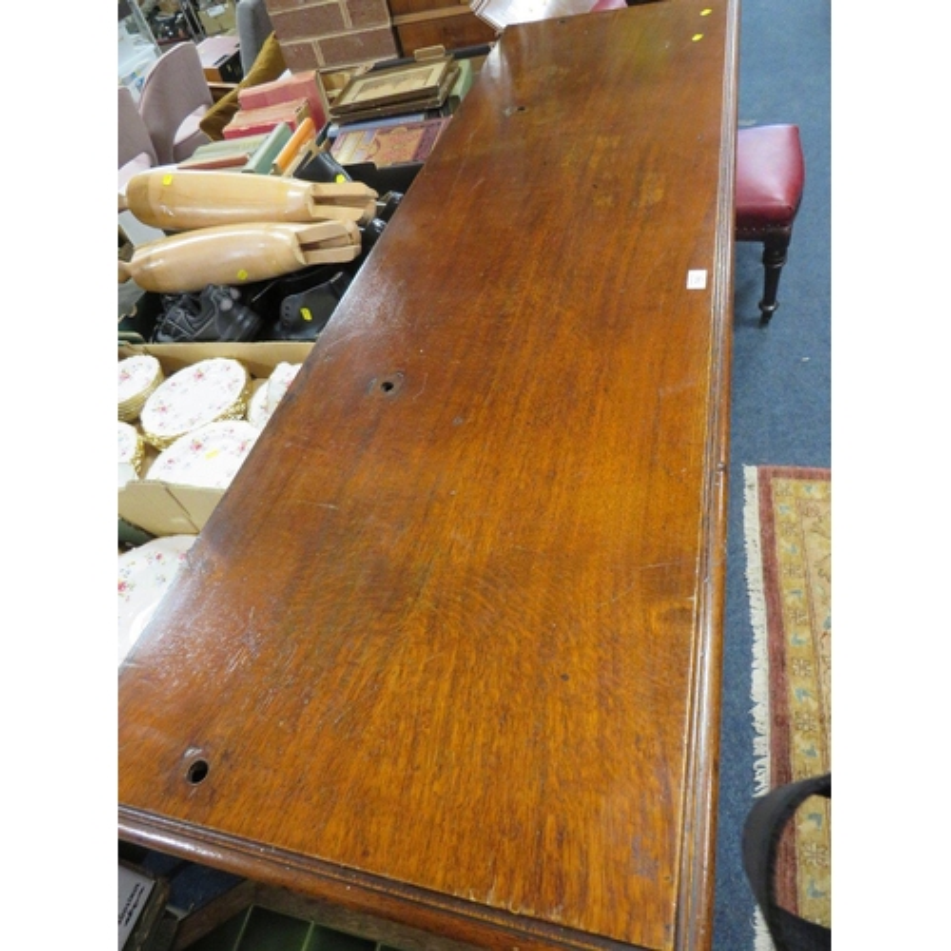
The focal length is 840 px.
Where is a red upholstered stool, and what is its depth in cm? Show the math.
Position in the image: (769, 198)
Endpoints: (765, 322), (769, 126)
Size in the image = √((769 - 765)² + (322 - 126)²) = 196 px
Physical size ≈ 44.6 cm
Depth = focal length × physical size / size in the image = 840 × 44.6 / 196 = 191.1 cm
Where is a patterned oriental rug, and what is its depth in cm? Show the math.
Position in the image: (794, 668)
Endpoints: (786, 470), (801, 915)
Size in the image = √((801 - 786)² + (915 - 470)²) = 445 px
Physical size ≈ 87.0 cm
Depth = focal length × physical size / size in the image = 840 × 87.0 / 445 = 164.2 cm
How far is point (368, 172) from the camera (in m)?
1.980
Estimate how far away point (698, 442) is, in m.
1.012
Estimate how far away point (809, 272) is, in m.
2.238
